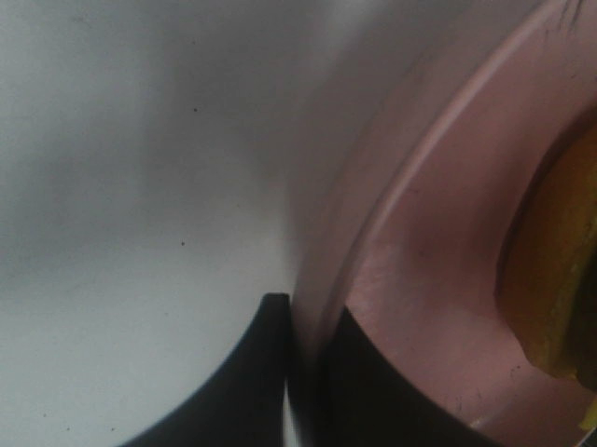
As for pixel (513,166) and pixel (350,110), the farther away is pixel (350,110).
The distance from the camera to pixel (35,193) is 12.5cm.
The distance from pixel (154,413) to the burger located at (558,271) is 13.8cm.
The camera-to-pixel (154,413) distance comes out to 16.2cm.
